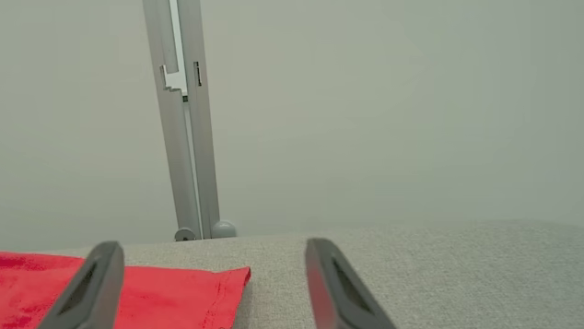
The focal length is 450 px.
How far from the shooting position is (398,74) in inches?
28.26

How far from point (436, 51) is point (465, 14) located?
0.189 ft

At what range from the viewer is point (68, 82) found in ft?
2.129

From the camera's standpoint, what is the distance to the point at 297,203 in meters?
0.767

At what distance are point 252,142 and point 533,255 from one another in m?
0.415

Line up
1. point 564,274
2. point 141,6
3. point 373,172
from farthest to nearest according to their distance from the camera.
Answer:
point 373,172 > point 141,6 > point 564,274

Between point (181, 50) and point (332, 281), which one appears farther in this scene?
point (181, 50)

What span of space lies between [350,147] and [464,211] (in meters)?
0.221

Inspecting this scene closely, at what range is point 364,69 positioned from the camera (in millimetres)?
709

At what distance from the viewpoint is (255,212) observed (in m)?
0.764

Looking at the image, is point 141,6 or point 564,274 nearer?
point 564,274

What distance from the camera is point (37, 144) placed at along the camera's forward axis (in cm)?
66.9

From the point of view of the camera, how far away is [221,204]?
75.3 cm

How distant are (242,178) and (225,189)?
3.4 centimetres

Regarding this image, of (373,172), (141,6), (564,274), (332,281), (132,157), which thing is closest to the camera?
(332,281)

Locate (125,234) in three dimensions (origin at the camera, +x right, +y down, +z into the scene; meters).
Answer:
(-0.280, 0.118, 0.735)

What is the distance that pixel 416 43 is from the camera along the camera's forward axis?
0.707 m

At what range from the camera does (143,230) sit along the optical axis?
73.9cm

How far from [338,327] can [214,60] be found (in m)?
0.634

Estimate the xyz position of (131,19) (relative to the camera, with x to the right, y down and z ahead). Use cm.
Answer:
(-22.6, -20.6, 63.8)

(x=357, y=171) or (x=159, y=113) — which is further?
(x=357, y=171)

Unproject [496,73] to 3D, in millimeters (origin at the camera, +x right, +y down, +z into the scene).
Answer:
(286, -127, 735)

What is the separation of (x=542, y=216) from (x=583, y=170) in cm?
9.0
